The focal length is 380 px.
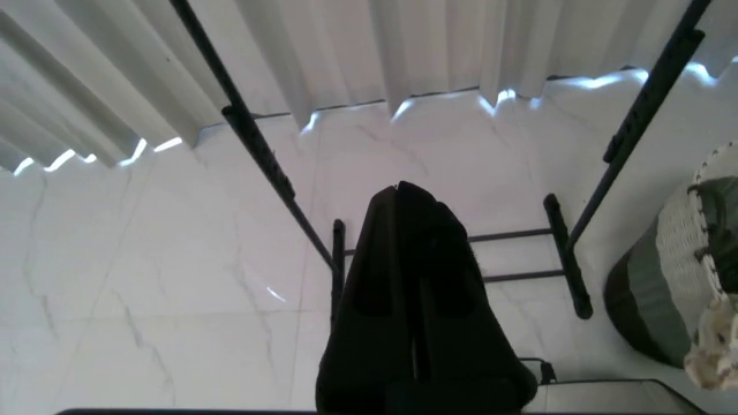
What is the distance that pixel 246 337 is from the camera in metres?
1.19

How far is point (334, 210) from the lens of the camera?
4.551ft

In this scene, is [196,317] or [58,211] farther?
[58,211]

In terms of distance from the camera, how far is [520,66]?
55.32 inches

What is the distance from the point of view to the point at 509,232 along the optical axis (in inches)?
47.73

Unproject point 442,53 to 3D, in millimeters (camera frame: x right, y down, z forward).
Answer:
(284, -589, 1403)

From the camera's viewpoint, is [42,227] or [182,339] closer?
[182,339]

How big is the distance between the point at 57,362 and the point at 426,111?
1.64 metres

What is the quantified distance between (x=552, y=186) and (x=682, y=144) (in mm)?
467

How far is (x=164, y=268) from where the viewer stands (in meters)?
1.39

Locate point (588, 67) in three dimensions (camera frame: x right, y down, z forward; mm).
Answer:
(861, -554, 1437)

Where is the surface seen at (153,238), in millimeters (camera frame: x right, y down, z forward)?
(-846, 113, 1472)

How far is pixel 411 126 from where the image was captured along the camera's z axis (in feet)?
5.03

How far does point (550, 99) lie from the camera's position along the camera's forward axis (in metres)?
1.48

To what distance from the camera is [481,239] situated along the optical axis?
3.993ft

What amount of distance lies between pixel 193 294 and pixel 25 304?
0.71m

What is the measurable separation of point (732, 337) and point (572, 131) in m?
0.97

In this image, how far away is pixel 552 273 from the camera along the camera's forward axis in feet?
3.67

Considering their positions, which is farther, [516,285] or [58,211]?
[58,211]

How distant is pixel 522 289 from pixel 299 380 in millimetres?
718

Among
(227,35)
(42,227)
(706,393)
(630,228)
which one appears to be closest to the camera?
(706,393)

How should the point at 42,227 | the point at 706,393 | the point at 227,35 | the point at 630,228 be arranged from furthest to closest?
the point at 42,227, the point at 227,35, the point at 630,228, the point at 706,393

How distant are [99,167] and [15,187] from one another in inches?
17.67
